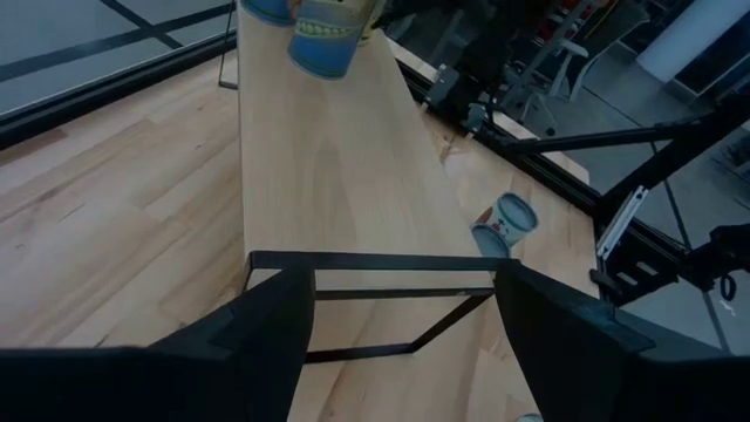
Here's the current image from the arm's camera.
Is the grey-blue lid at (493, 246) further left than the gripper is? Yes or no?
No
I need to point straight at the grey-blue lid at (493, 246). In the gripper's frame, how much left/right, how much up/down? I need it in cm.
14.1 cm right / 15.4 cm down
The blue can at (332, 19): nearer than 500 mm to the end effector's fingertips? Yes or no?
Yes
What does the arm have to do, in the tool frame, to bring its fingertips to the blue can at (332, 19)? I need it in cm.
5.4 cm left / 10.7 cm up / 29.7 cm forward
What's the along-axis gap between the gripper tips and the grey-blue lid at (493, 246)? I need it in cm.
About 35.8 cm
